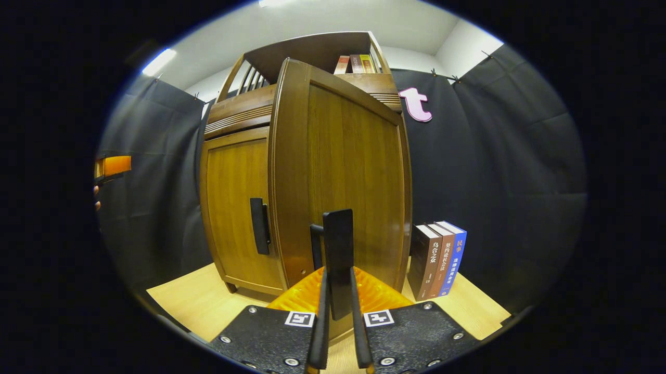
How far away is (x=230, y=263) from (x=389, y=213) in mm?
485

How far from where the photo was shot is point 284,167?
151 millimetres

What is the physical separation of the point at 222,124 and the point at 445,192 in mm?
1091

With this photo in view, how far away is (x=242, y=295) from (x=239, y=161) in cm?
54.2

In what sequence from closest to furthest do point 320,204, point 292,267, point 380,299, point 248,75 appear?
point 380,299, point 292,267, point 320,204, point 248,75

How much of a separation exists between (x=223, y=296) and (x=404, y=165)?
29.65 inches

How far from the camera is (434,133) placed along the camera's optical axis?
823mm

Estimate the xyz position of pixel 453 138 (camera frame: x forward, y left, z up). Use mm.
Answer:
(792, -736, 369)

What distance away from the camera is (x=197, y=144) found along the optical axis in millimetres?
875

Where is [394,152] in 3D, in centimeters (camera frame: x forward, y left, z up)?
(31.8, -12.2, 8.9)

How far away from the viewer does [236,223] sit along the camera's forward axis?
386mm

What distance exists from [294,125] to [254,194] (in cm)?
28.4

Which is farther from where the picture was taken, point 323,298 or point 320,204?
point 320,204

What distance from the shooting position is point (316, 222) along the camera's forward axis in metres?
0.175

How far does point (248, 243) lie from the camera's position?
386mm

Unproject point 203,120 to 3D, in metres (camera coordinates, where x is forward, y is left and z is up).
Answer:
(0.912, 1.052, 0.641)

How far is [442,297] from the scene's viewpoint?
0.369 metres

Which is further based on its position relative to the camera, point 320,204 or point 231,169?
point 231,169

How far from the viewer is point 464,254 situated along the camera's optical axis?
0.747 meters

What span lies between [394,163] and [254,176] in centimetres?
32.3

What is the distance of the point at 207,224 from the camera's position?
0.392 meters

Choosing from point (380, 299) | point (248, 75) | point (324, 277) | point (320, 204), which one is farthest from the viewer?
point (248, 75)

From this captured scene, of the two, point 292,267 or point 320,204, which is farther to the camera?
point 320,204
